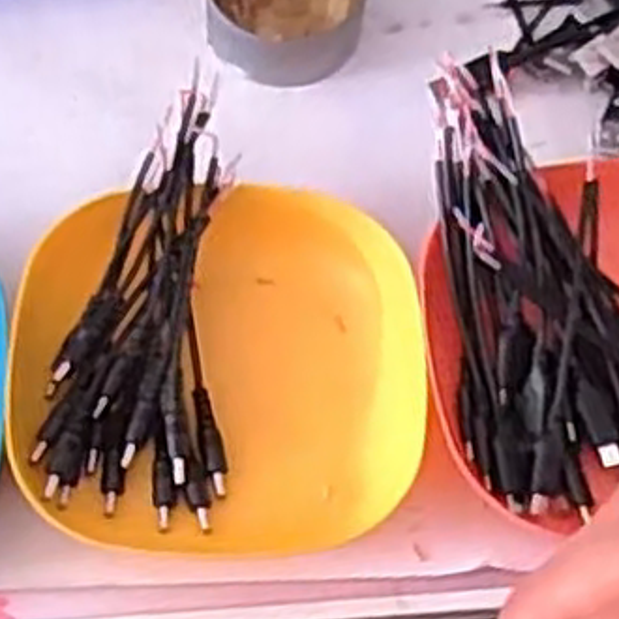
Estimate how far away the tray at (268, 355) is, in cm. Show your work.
Edges: (8, 368), (427, 368)
Physical size ~ 14.8 cm
Size in the image = 427 - 8 = 419 px
Focal length ~ 1290 px
Depth = focal length * physical size / size in the image = 1290 * 14.8 / 419 = 45.6 cm
